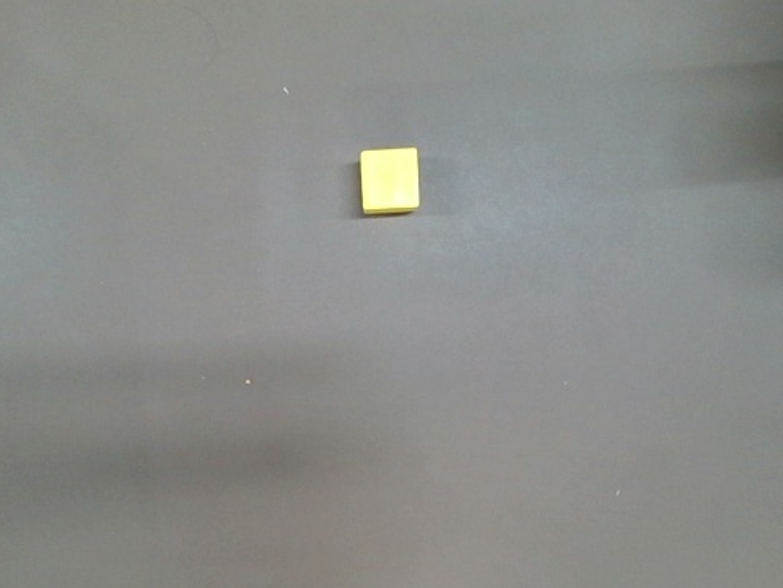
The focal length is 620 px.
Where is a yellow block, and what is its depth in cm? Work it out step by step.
Location: (390, 171)
Edge pixels: (388, 150), (391, 213)
Span in pixels = √((391 − 388)² + (213 − 150)²) = 63 px
True span ≈ 5.3 cm
Distance = focal length × true span ÷ span in pixels = 620 × 5.3 ÷ 63 = 52.2 cm
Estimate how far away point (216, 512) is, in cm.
63.7
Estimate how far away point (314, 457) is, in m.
0.624
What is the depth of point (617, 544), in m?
0.635
